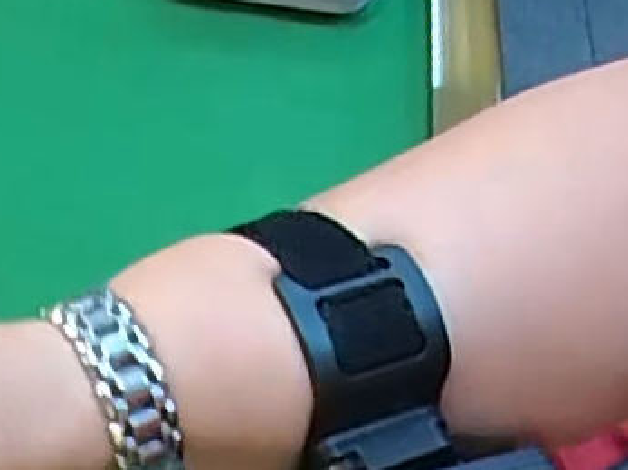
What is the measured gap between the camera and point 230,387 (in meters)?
0.232

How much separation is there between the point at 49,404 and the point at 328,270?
0.075 metres

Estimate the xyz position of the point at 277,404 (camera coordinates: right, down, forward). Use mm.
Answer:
(-9, 39, 237)

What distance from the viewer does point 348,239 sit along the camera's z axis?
25.8cm

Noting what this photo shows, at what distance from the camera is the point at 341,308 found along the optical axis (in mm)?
243

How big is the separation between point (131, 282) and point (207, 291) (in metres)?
0.018

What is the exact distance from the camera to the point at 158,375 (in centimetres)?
22.5

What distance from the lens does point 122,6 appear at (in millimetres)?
431

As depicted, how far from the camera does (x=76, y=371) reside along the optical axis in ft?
0.717

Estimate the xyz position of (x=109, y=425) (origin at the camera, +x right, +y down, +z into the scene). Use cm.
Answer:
(-4.4, 4.1, 21.9)

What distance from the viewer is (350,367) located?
0.241 meters

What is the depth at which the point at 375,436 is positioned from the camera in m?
0.252

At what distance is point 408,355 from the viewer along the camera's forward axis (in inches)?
9.71

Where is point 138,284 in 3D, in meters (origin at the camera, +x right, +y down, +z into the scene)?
(-0.042, 0.012, 0.239)

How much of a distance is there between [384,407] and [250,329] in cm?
4.0

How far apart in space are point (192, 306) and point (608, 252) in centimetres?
10.5
